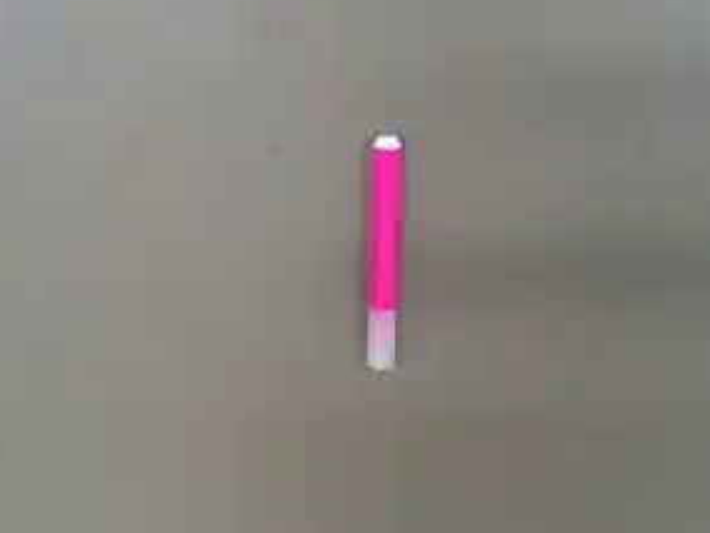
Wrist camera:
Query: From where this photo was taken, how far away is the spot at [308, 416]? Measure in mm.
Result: Approximately 575 millimeters.
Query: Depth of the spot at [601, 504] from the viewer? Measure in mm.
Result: Approximately 598 millimeters.
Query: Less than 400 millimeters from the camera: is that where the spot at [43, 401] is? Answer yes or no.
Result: No.
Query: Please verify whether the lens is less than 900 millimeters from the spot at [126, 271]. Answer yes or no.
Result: Yes.
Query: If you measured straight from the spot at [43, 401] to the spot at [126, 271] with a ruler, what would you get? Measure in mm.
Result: Approximately 95 millimeters.
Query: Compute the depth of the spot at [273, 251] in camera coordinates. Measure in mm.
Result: Approximately 549 millimeters.
